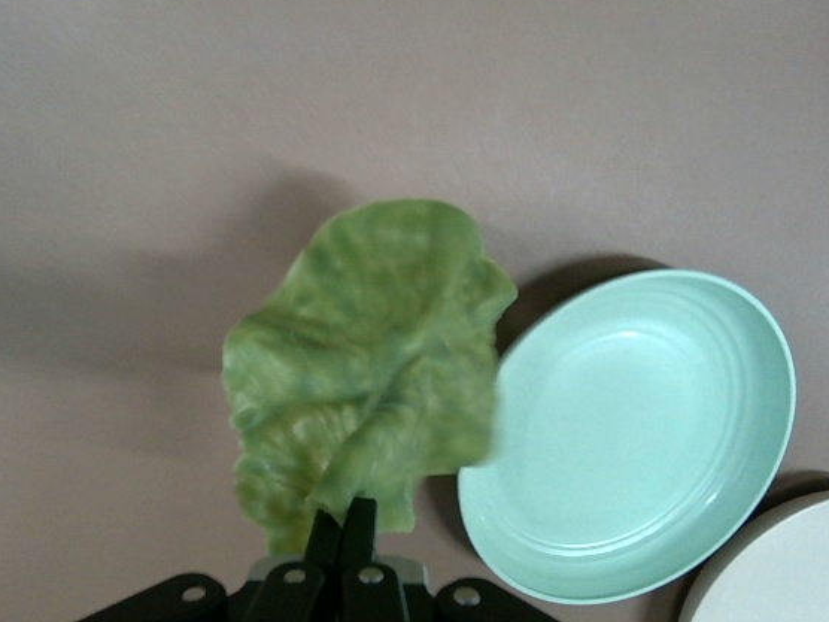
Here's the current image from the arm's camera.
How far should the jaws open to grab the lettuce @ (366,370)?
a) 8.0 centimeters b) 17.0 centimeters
a) 8.0 centimeters
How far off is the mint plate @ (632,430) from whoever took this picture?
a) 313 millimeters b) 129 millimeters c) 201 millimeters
a) 313 millimeters
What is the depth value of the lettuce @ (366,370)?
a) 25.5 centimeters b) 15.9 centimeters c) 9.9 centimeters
b) 15.9 centimeters
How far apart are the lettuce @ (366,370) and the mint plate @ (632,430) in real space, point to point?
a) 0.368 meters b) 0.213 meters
b) 0.213 meters
